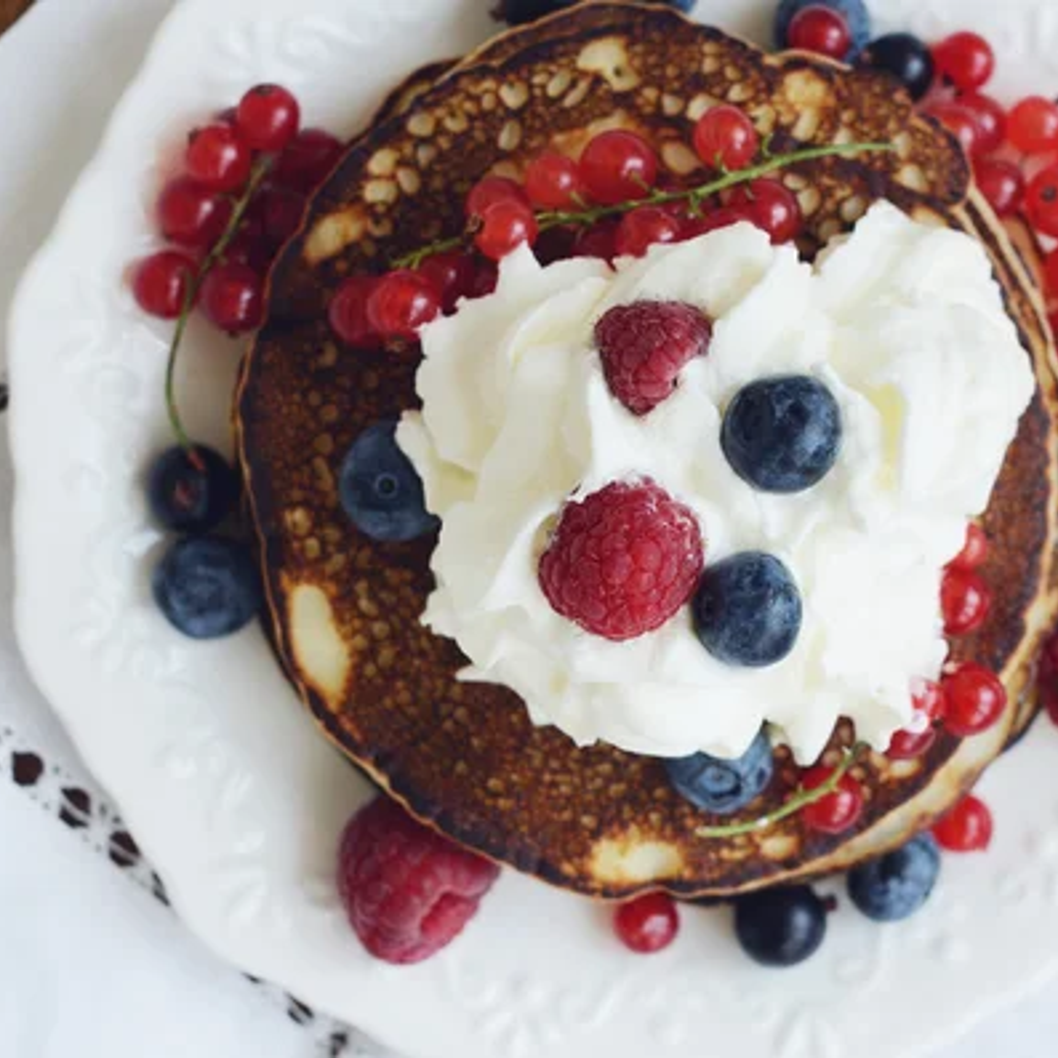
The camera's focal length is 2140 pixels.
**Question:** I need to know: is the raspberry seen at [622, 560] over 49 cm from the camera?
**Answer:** no

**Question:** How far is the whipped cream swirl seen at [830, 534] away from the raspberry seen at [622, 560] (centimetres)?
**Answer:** 2.8 cm

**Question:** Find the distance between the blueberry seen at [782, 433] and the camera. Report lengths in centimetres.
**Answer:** 25.1 cm

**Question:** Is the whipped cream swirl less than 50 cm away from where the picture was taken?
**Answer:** yes

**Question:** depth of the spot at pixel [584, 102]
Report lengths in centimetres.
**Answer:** 30.1 cm

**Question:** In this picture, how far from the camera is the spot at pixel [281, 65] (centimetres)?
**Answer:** 31.0 cm

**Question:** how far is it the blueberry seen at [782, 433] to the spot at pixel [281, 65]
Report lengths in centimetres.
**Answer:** 10.8 cm

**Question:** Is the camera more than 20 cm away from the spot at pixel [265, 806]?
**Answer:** yes

